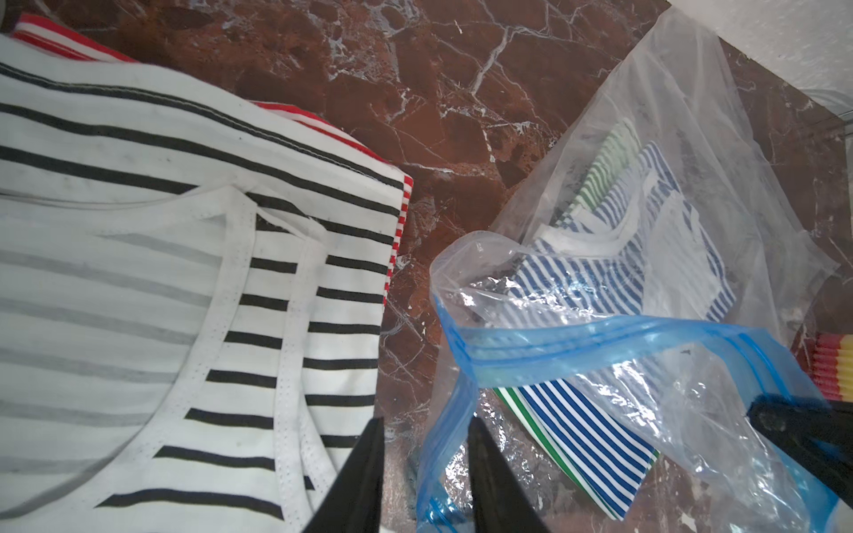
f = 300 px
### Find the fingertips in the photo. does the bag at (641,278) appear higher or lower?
The bag at (641,278) is higher in the photo.

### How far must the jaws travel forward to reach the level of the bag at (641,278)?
19.5 centimetres in the pointing direction.

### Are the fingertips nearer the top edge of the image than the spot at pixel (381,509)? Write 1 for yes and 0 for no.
1.

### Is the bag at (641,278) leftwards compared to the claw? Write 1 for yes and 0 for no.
0

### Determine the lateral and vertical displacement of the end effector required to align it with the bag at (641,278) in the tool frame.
Shift 21.3 centimetres right and 5.6 centimetres down.

